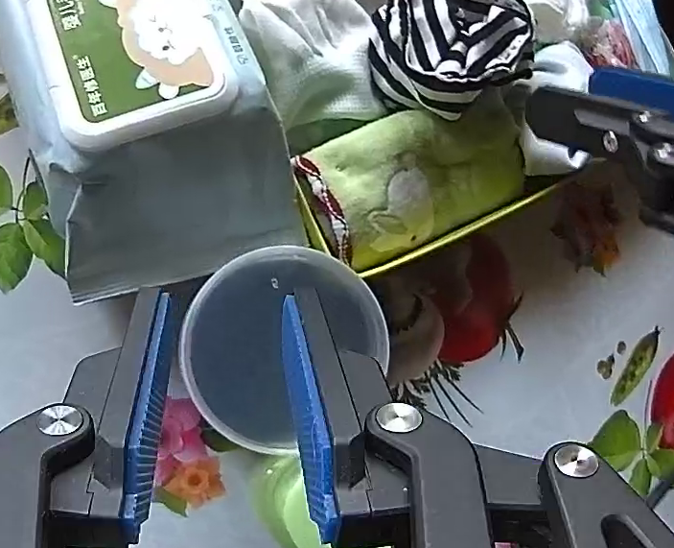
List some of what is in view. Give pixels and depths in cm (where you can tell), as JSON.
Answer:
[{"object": "shallow green box", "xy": [417, 257]}, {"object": "black-and-white striped cloth", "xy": [445, 40], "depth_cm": 23.0}, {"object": "green towel", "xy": [417, 175], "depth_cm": 24.6}, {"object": "translucent plastic cup", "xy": [255, 358], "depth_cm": 19.1}]

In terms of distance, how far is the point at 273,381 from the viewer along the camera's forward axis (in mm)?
192

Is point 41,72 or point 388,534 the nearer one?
point 388,534

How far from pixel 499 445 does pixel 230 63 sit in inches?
8.49

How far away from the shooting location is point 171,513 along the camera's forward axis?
0.227m

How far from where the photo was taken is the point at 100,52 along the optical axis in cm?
18.1

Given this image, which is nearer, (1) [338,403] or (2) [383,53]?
(1) [338,403]

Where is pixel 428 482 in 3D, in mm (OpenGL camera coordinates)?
(13, -28, -76)

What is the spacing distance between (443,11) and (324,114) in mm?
69

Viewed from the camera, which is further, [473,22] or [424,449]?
[473,22]

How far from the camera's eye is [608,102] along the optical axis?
164 mm

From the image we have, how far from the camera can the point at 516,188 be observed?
271mm

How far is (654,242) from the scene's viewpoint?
0.332 metres

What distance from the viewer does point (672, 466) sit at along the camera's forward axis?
1.029ft

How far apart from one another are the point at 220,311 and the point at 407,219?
0.094m

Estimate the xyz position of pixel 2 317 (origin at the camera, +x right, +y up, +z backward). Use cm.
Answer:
(-13.6, -2.3, -21.7)

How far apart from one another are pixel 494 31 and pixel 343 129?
0.079 metres

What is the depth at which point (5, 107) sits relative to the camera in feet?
0.749
